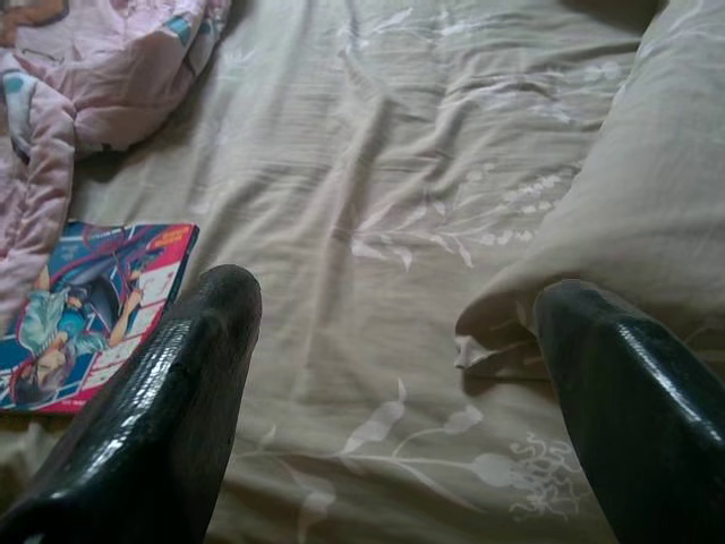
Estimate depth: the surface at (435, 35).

roughly 64.9 centimeters

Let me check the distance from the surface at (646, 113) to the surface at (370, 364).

roughly 31.2 centimeters

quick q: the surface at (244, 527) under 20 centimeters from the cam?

no

